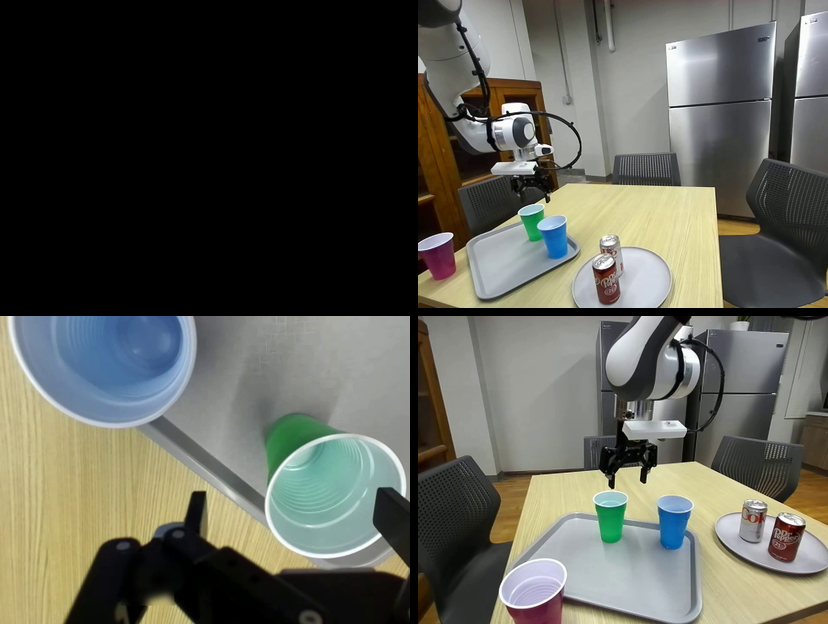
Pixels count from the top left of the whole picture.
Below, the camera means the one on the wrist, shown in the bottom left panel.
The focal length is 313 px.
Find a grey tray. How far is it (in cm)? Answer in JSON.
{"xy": [362, 371], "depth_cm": 28.9}
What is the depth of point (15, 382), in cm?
28.1
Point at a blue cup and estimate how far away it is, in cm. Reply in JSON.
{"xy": [104, 367], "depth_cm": 23.7}
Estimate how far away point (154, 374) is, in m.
0.270
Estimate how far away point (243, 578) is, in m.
0.086
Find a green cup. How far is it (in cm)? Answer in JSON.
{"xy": [328, 487], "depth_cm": 27.5}
